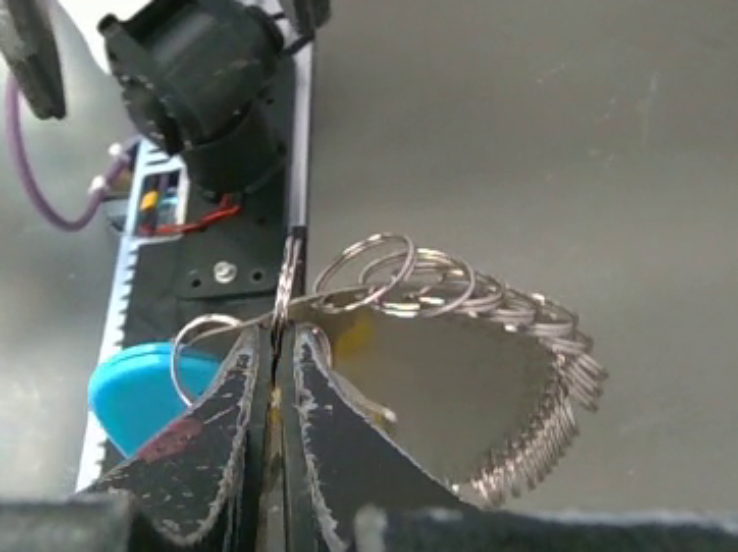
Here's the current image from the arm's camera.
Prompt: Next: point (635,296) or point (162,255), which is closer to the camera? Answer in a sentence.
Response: Point (635,296) is closer.

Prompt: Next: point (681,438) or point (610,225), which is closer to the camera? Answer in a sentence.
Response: Point (681,438) is nearer.

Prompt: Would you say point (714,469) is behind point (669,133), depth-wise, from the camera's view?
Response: no

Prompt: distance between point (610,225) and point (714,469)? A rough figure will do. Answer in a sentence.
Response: It's about 14 cm.

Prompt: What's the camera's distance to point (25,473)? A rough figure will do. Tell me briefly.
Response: Close to 46 cm.

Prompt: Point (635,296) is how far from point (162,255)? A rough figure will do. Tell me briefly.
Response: About 29 cm apart.

